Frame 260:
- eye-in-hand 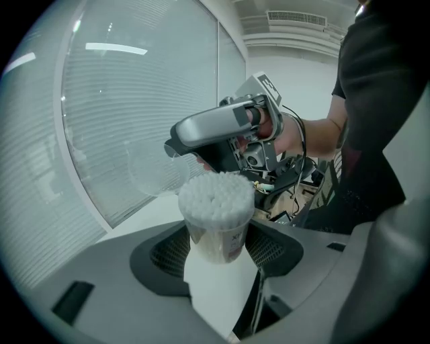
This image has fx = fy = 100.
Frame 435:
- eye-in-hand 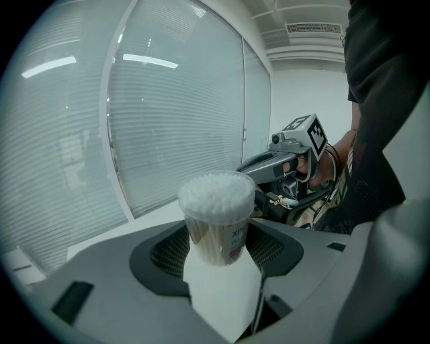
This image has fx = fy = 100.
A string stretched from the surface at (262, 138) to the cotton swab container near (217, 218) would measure 165.3cm.
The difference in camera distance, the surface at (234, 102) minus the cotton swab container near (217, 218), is 71.5cm.
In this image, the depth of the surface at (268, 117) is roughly 149.1cm.
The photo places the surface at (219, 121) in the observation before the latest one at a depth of 8.3cm.
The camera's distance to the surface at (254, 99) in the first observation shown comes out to 10.3cm.
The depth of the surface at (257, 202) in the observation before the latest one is 94.9cm.
